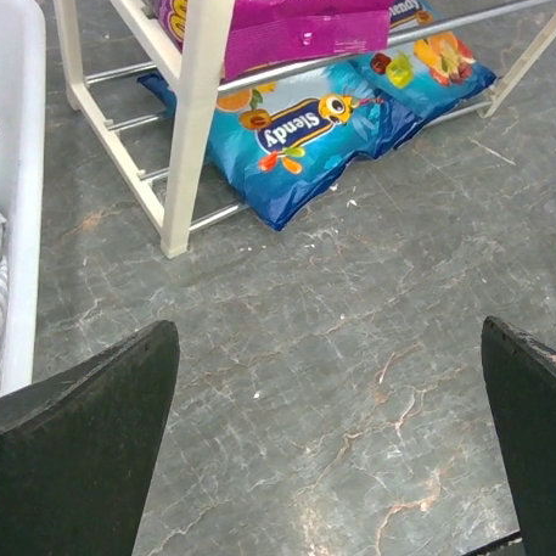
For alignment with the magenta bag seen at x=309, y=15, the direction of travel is left.
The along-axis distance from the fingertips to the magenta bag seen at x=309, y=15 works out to 22.1 cm.
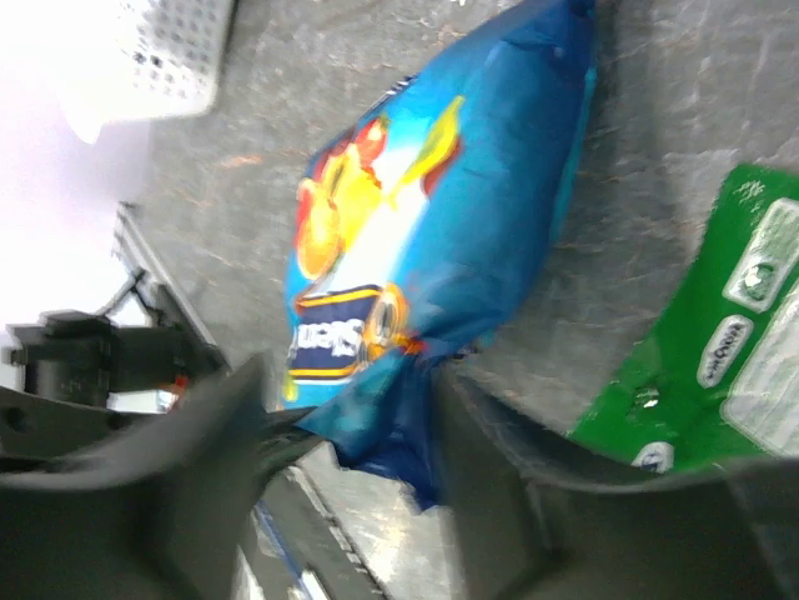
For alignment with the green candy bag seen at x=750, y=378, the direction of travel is right.
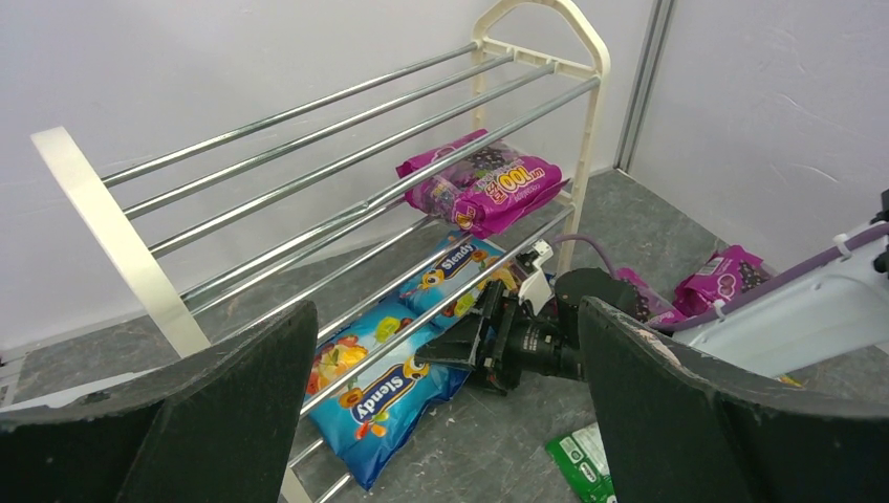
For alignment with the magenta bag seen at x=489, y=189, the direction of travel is right.
